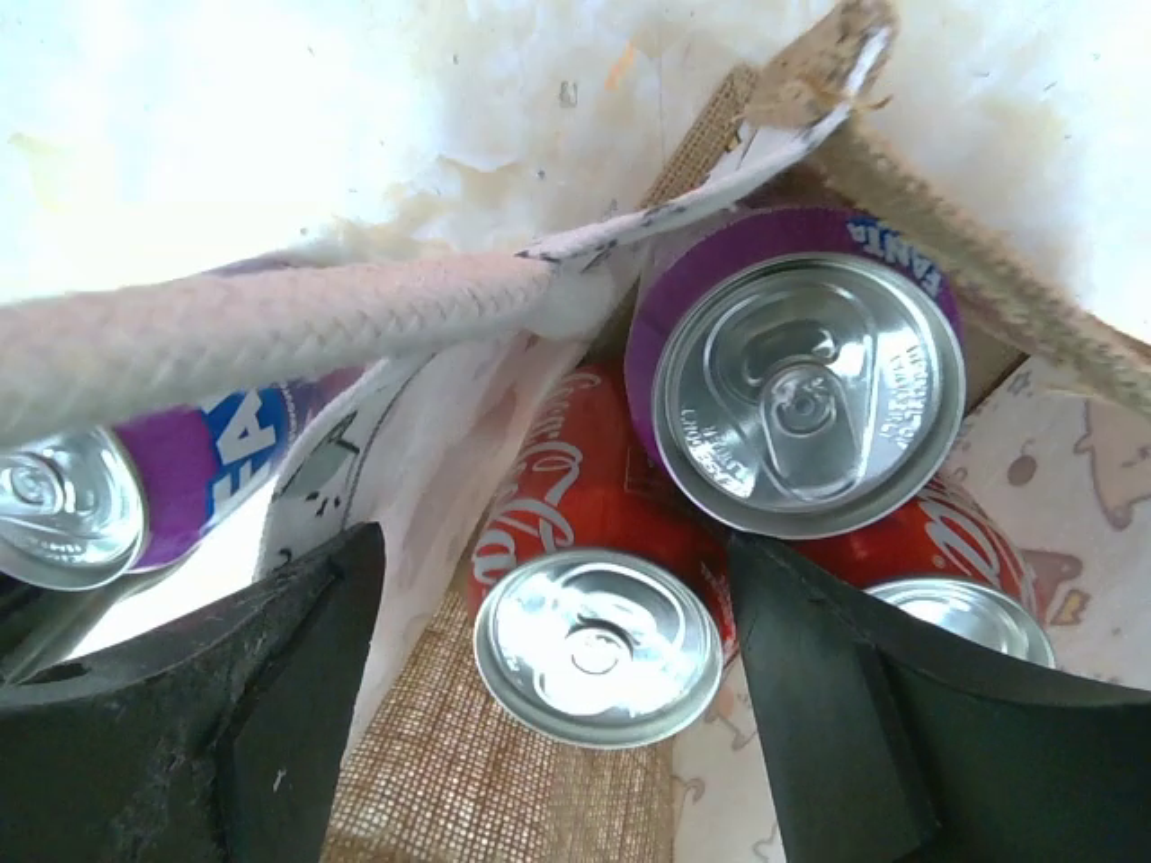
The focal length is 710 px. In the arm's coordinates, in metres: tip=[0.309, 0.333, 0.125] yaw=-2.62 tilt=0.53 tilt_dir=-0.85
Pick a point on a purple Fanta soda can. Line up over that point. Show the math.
Purple Fanta soda can: pixel (803, 369)
Going straight down, the gripper lands at: (557, 533)
Gap right in the image ≈ 0.044 m
Gap up in the image ≈ 0.039 m
Image right, in the arm's axes = (cos(yaw), sin(yaw)) = (cos(-2.62), sin(-2.62)) = (-0.867, -0.498)
Image up, in the arm's axes = (-sin(yaw), cos(yaw)) = (0.498, -0.867)
Move = gap right * image right + gap up * image up = 0.044 * (-0.867, -0.498) + 0.039 * (0.498, -0.867) = (-0.019, -0.056) m
New position = tip + move = (0.309, 0.333) + (-0.019, -0.056) = (0.290, 0.277) m
Distance to move = sqrt((-0.019)^2 + (-0.056)^2) = 0.059 m
Lined up before moving (within 0.02 m)? 0.059 >= 0.02, so no
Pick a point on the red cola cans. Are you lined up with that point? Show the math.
Red cola cans: pixel (603, 644)
Going straight down, the gripper lands at: (557, 533)
Gap right in the image ≈ 0.011 m
Gap up in the image ≈ -0.020 m
Image right, in the arm's axes = (cos(yaw), sin(yaw)) = (cos(-2.62), sin(-2.62)) = (-0.867, -0.498)
Image up, in the arm's axes = (-sin(yaw), cos(yaw)) = (0.498, -0.867)
Move = gap right * image right + gap up * image up = 0.011 * (-0.867, -0.498) + (-0.020) * (0.498, -0.867) = (-0.019, 0.012) m
New position = tip + move = (0.309, 0.333) + (-0.019, 0.012) = (0.290, 0.345) m
Distance to move = sqrt((-0.019)^2 + 0.012^2) = 0.022 m
Lined up (within 0.02 m)? 0.022 >= 0.02, so no
